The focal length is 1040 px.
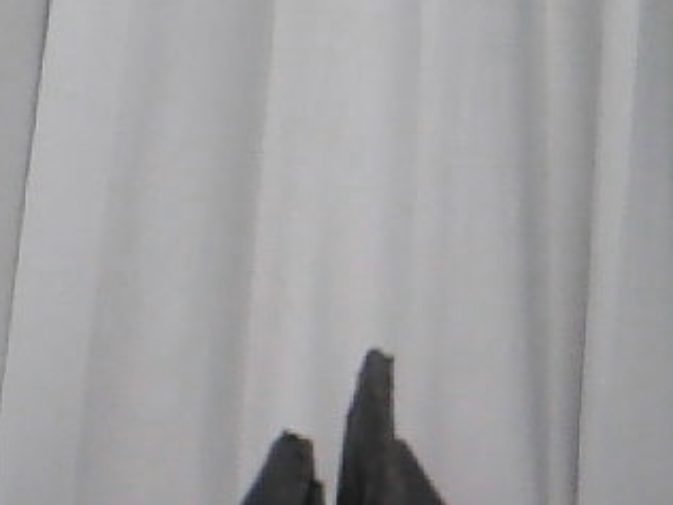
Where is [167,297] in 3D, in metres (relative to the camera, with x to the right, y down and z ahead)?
(-0.127, 0.034, 0.786)

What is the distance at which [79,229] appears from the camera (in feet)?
2.56

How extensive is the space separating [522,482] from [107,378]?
32.6cm

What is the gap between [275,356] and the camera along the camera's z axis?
0.79 meters

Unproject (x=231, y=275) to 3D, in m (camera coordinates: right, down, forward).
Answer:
(-0.080, 0.018, 0.791)

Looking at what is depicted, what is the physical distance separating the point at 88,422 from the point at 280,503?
71.1cm

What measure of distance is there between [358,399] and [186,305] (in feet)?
2.20

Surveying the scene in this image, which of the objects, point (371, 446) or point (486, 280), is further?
point (486, 280)

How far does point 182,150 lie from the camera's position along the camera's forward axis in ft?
2.58

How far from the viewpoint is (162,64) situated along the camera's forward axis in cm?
78.5

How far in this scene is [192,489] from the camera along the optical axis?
0.79 m

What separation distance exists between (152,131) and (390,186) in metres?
0.18

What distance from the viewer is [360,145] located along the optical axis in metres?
0.79

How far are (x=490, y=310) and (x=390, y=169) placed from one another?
0.432 feet

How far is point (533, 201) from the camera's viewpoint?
80.2cm

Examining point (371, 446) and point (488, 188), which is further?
point (488, 188)

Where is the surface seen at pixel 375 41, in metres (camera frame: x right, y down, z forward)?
(0.030, -0.159, 0.789)

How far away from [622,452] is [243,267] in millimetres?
322

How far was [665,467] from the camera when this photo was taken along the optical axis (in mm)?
798

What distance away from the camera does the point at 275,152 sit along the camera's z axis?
79.2cm

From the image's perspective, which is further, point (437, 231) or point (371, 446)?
point (437, 231)
